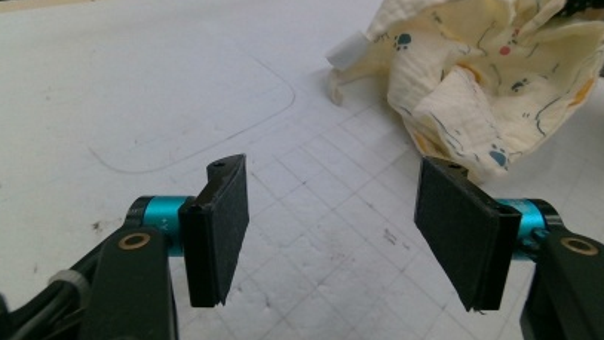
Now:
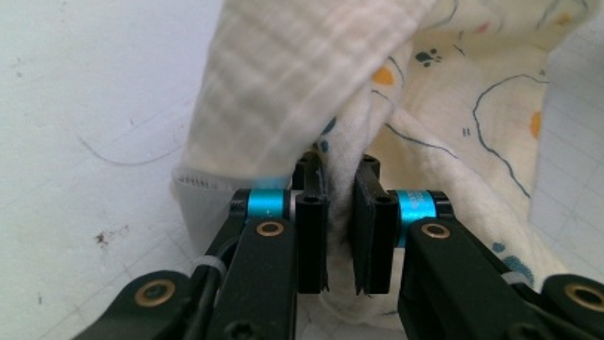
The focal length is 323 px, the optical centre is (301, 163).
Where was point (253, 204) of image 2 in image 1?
moved
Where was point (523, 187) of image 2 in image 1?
hidden
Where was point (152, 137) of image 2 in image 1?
[151, 154]
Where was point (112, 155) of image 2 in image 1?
[115, 164]
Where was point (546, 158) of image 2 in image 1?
hidden
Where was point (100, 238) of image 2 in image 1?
[95, 225]
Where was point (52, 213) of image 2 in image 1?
[58, 203]
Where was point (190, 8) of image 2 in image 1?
[196, 64]
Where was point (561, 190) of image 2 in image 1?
hidden
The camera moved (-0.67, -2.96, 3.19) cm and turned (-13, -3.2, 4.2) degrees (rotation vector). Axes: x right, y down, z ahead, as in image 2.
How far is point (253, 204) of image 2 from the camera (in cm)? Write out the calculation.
Same point in image 1: it moved, so can't triangulate
Depth ≈ 8.2 cm
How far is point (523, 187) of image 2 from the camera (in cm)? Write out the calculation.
Same point in image 1: hidden, so can't triangulate
Depth ≈ 15.3 cm
